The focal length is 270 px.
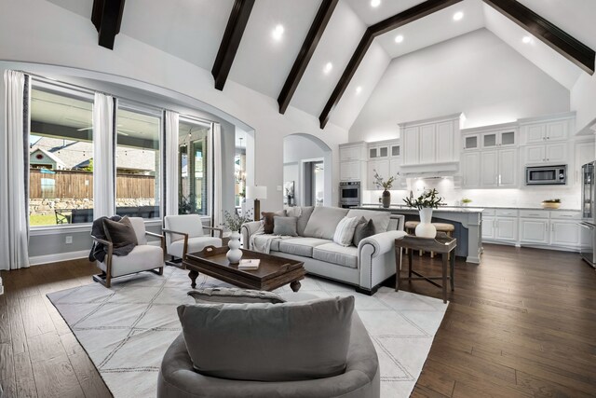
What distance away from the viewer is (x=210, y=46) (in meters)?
4.54

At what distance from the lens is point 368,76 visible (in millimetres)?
7699

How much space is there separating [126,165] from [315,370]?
5.96m

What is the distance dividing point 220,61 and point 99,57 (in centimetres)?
184

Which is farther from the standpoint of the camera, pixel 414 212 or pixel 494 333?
pixel 414 212

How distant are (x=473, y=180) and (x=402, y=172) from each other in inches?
64.2

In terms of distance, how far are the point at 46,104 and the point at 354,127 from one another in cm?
753

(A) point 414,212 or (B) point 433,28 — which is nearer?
(A) point 414,212

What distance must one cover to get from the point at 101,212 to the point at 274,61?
4.38 metres

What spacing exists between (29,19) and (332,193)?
6.85 m

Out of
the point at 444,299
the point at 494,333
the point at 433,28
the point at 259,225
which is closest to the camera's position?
the point at 494,333

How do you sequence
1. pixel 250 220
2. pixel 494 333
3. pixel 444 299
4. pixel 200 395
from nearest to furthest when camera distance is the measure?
pixel 200 395 → pixel 494 333 → pixel 444 299 → pixel 250 220

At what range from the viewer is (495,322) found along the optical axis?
8.07ft

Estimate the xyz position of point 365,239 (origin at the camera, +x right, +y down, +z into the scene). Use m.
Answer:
(0.79, 0.47, 3.08)

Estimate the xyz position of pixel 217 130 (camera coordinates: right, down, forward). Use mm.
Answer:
(-2036, -1742, 6699)

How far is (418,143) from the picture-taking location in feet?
22.7

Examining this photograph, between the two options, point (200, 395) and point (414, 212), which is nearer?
point (200, 395)

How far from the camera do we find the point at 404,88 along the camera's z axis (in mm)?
7793

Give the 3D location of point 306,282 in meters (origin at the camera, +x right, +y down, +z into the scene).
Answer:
(0.12, 1.12, 3.54)

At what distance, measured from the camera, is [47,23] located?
3.19 metres

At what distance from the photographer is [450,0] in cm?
525

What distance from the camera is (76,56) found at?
3.38 m

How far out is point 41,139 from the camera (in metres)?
4.44
